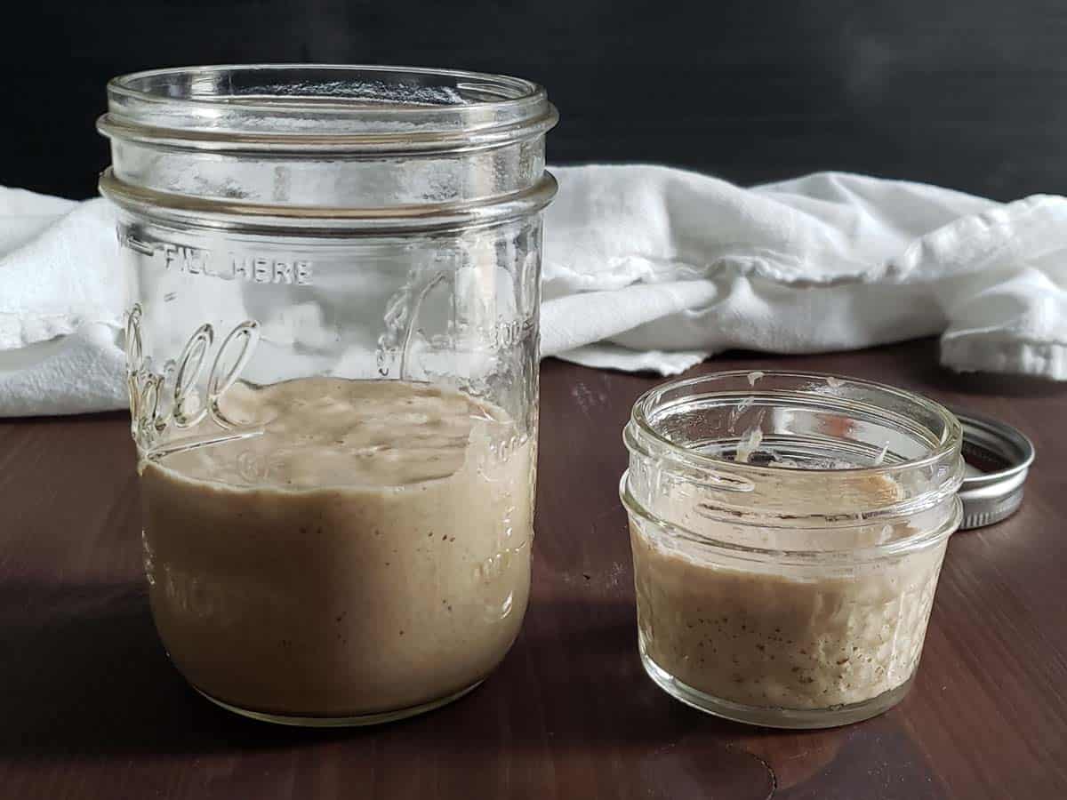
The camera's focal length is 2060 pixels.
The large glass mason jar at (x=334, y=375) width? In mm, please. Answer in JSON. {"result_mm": 73}
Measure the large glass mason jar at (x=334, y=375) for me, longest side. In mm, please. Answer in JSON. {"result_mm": 117}
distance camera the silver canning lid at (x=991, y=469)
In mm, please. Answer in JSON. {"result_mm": 514}
